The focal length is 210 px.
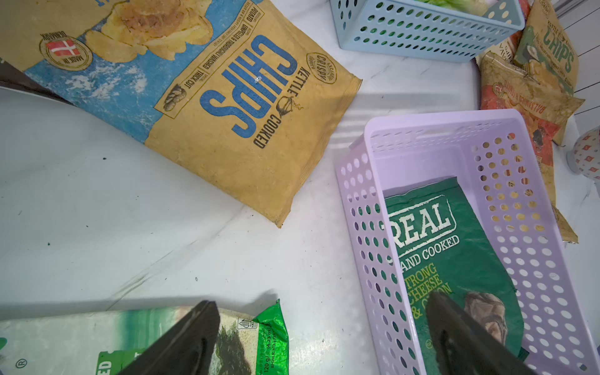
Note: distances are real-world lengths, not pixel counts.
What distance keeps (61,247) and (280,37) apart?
266 mm

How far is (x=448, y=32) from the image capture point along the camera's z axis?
29.1 centimetres

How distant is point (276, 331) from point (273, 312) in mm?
16

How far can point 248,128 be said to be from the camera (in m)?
0.20

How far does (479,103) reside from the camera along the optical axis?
385 mm

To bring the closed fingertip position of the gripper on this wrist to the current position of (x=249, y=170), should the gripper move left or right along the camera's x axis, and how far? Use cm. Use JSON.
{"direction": "left", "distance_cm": 5.7}

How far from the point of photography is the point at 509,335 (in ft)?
0.88

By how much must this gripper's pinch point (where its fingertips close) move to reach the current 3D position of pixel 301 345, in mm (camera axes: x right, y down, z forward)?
(-9, 97, 115)

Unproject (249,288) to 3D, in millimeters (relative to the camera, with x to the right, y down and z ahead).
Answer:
(-58, 90, 202)

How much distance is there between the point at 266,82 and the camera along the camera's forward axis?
8.68 inches

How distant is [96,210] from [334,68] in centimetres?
27.3

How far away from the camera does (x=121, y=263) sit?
171 millimetres

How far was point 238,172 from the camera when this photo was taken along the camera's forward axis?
194 millimetres

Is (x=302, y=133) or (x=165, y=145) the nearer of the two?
(x=165, y=145)

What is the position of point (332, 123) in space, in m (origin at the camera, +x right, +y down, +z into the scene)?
(0.028, -0.073, 0.253)

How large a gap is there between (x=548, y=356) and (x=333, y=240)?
32.1 cm

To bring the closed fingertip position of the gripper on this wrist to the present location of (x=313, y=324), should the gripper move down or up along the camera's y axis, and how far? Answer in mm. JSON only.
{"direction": "down", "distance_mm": 82}

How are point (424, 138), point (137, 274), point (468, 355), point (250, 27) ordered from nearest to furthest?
1. point (468, 355)
2. point (137, 274)
3. point (250, 27)
4. point (424, 138)

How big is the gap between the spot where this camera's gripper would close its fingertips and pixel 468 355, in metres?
0.06

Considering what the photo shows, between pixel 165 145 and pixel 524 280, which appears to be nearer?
pixel 165 145

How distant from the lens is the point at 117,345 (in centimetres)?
16.0

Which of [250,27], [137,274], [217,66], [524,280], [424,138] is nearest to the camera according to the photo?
[137,274]

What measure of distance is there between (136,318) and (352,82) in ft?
1.02

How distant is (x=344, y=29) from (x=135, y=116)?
250 millimetres

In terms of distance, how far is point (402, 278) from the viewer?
0.559 feet

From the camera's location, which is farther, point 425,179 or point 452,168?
point 452,168

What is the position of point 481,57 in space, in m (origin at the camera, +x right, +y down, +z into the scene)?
(0.321, -0.231, 0.394)
